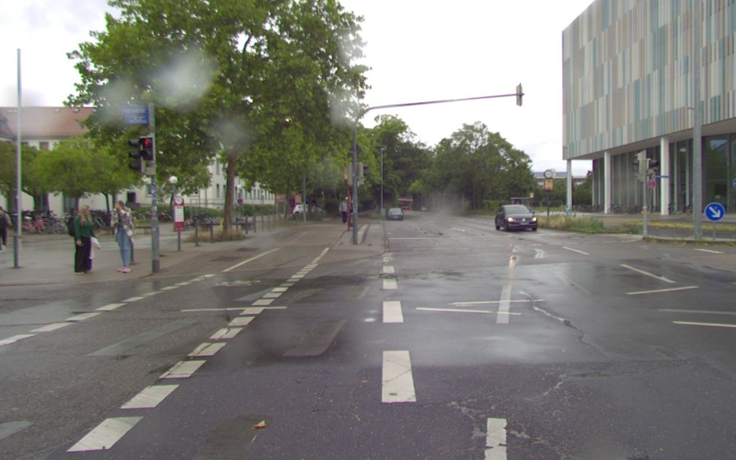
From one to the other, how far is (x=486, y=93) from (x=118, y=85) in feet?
43.6

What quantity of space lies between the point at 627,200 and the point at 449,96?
5922 centimetres

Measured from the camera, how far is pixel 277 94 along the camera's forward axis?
20.7 meters

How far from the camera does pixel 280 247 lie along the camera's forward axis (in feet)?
63.8

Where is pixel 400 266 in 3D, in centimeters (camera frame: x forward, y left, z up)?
(1300, -79, -82)

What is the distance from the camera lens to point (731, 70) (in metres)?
42.8

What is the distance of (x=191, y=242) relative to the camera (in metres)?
21.6

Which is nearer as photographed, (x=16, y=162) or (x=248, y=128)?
(x=248, y=128)

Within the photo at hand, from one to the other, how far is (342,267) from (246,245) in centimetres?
767

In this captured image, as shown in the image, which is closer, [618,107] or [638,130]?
[638,130]

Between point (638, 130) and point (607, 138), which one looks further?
point (607, 138)

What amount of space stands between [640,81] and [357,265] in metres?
55.9

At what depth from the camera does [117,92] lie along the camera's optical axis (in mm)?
18843

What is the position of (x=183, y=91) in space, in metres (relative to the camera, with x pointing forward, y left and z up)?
(17.24, 5.65, 4.15)

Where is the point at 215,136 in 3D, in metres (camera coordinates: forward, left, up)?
(18.58, 5.03, 3.02)

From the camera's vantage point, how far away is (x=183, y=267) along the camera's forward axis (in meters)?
14.1

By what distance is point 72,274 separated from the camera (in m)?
13.4

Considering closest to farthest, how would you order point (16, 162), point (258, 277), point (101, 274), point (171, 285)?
point (171, 285), point (258, 277), point (101, 274), point (16, 162)

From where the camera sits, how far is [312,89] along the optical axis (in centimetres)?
2196

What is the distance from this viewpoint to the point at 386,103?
2210 centimetres

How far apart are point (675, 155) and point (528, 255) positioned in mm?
55113

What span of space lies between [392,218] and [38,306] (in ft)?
176

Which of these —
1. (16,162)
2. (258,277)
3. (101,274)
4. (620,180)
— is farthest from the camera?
(620,180)
